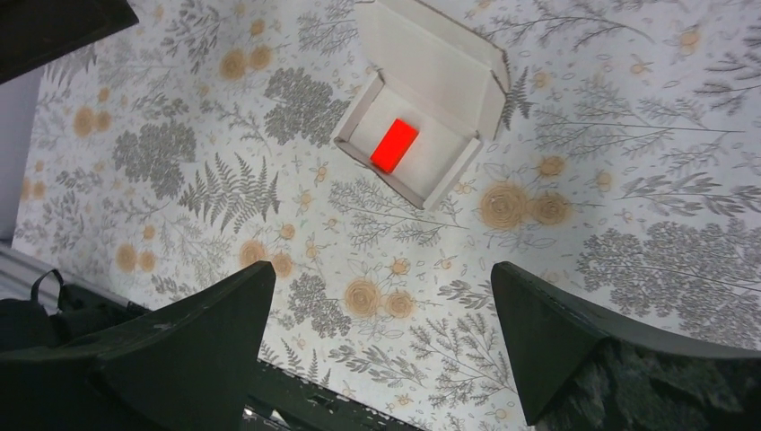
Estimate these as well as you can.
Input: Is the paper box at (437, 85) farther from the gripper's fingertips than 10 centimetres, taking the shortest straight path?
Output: Yes
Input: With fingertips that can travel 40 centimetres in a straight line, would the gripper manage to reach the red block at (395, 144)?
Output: Yes
